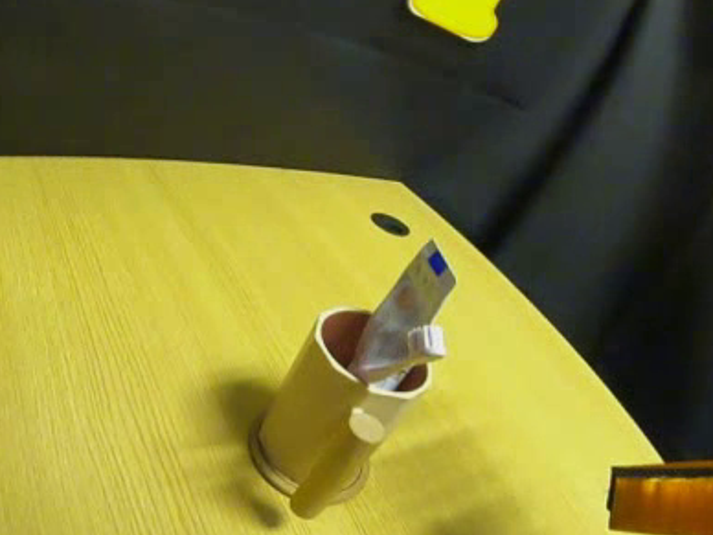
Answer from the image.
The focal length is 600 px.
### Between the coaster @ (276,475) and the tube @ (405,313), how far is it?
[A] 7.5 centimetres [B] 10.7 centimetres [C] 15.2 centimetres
[C] 15.2 centimetres

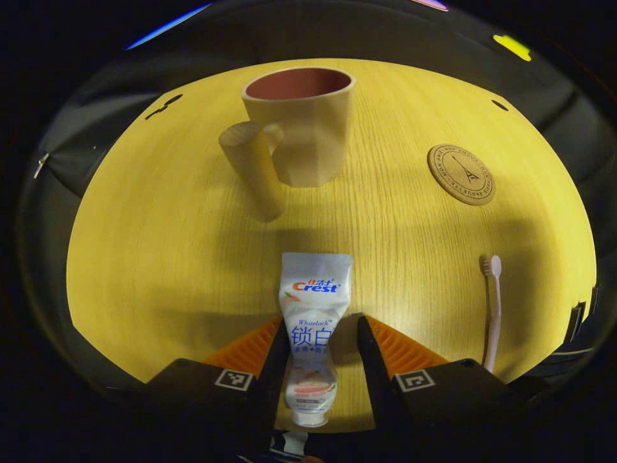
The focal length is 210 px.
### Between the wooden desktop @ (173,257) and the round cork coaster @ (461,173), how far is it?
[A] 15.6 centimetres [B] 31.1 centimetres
[B] 31.1 centimetres

